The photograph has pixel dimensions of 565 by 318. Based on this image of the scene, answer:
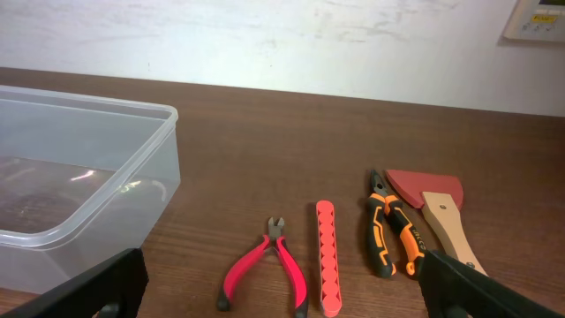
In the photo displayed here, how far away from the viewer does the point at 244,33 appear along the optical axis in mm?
557

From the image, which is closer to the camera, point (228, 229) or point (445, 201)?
point (228, 229)

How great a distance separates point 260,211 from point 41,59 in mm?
659

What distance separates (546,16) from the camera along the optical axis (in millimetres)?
481

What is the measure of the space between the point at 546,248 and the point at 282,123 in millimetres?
378

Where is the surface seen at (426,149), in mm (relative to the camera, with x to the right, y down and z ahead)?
(236, -13, 458)

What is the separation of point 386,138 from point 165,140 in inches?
13.84

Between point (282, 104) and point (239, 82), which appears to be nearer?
point (282, 104)

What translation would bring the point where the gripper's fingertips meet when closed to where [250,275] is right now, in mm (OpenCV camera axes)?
(-27, 74, 171)

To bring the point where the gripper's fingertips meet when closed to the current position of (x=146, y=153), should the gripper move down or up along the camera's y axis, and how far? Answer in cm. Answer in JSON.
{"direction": "up", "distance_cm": 3.9}

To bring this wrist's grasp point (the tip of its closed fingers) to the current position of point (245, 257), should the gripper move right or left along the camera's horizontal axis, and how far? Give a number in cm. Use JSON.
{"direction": "left", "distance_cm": 3.2}

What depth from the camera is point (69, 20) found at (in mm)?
580

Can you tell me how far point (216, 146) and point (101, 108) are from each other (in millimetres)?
160

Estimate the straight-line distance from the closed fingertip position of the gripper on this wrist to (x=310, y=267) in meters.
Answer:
0.196

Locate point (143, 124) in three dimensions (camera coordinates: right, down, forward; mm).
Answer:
(-153, -37, 320)

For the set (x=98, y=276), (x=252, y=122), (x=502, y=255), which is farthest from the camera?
(x=252, y=122)

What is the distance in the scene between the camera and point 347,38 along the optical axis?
0.543 meters

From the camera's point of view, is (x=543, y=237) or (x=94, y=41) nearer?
(x=543, y=237)

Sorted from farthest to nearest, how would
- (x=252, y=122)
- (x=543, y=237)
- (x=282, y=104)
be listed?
(x=282, y=104) → (x=252, y=122) → (x=543, y=237)

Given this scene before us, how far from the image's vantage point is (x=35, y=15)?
0.582 meters

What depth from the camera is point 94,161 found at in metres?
0.375

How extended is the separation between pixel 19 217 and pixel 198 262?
0.691 feet

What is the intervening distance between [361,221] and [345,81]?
353mm

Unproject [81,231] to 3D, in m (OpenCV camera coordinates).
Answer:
(-0.134, 0.050, 0.191)

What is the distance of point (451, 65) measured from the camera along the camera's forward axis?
1.805 ft

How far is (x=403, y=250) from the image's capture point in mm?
295

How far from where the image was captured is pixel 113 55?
612 mm
